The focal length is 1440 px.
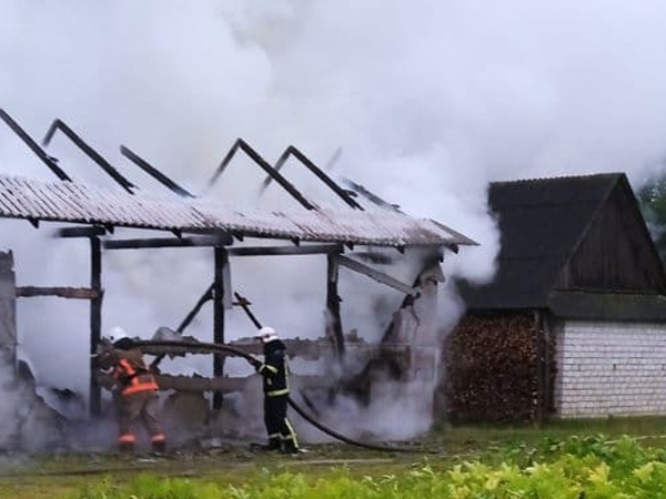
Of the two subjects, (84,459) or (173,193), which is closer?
(84,459)

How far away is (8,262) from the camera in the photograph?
1763 cm

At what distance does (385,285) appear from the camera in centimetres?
2360

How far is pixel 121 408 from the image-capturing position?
18094mm

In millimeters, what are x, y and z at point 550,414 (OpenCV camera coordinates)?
(4117, 3127, 27289)

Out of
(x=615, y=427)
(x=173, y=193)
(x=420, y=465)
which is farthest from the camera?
(x=615, y=427)

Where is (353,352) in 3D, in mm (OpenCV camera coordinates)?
(316, 1580, 22155)

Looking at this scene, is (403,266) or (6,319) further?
(403,266)

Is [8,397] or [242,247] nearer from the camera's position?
[8,397]

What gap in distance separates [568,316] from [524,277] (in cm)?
114

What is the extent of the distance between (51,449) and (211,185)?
5.52m

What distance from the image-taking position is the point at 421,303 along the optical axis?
22961mm

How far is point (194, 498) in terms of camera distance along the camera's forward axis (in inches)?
359

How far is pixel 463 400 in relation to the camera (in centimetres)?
2774

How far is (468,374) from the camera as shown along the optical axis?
27751 mm

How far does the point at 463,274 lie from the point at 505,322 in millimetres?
1265

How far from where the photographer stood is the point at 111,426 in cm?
1892

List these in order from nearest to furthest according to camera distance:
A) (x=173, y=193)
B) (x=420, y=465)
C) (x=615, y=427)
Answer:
(x=420, y=465)
(x=173, y=193)
(x=615, y=427)

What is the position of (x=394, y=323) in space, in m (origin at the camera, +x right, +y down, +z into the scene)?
(0.98, 1.17, 22.87)

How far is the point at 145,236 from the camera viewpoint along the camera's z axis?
23252mm

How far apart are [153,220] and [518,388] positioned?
10.7 metres

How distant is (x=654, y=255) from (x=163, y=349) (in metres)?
14.8

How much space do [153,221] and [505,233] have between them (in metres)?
11.8
